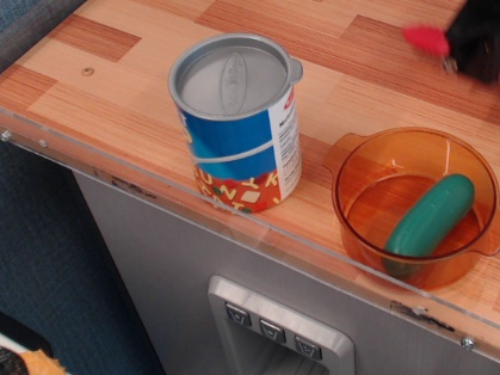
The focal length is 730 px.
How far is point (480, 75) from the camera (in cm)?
46.0
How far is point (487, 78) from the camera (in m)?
0.450
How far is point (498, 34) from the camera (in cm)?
42.1
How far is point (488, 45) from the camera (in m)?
0.425
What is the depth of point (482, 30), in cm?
40.5
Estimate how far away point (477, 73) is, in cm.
46.0
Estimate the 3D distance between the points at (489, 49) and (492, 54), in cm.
0.4
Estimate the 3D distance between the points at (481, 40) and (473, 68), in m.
0.038
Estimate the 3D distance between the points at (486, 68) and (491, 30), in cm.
3.8
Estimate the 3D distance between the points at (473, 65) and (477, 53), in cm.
2.4
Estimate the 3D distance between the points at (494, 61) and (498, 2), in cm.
3.8
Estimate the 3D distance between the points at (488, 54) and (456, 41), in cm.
3.7
